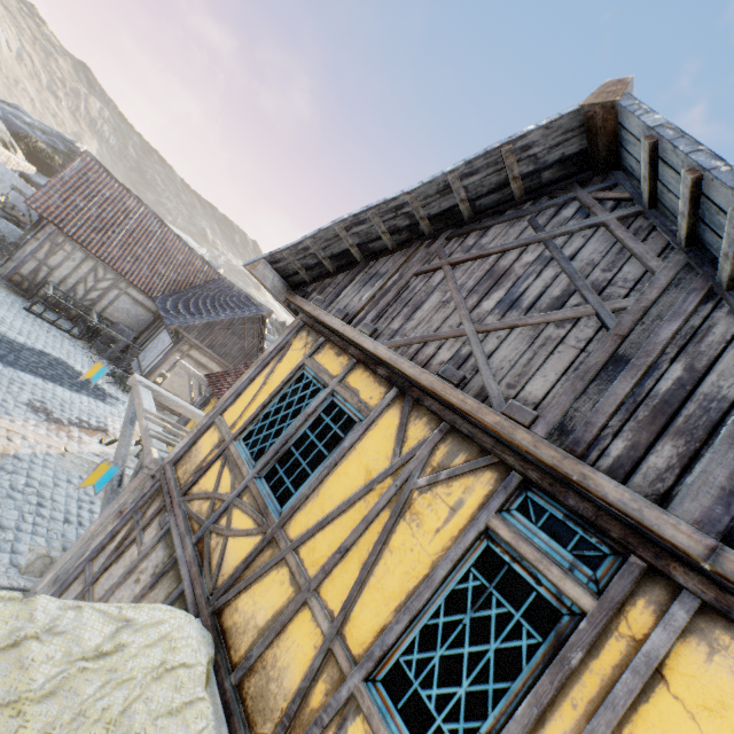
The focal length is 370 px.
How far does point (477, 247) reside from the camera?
13.0ft

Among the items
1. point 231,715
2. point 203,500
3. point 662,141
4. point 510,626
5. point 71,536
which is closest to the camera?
point 510,626

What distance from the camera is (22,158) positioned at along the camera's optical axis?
26.2 m

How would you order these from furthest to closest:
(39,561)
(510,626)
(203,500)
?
1. (39,561)
2. (203,500)
3. (510,626)

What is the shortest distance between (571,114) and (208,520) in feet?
17.9

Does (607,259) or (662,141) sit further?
(607,259)

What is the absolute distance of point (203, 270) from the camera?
20.3 metres

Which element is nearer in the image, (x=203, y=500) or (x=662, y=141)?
(x=662, y=141)

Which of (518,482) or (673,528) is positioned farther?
(518,482)

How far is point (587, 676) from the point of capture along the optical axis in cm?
196

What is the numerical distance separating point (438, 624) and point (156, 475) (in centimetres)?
442

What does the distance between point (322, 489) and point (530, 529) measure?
6.15 feet

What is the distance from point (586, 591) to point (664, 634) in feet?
1.18

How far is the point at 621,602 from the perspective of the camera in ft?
6.72

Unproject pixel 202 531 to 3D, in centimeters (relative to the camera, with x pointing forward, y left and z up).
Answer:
(403, 181, -181)

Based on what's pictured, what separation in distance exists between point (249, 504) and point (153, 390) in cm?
491

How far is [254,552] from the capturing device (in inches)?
138

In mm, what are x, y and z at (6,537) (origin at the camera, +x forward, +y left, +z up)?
(6039, 5935, -2803)

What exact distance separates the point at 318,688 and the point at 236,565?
1384 mm

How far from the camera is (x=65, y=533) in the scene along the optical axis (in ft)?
22.7

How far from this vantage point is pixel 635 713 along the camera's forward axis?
1.80 meters

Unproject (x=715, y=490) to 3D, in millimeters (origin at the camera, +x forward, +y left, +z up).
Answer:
(1884, -1787, -633)

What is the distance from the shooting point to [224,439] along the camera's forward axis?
4.81 metres
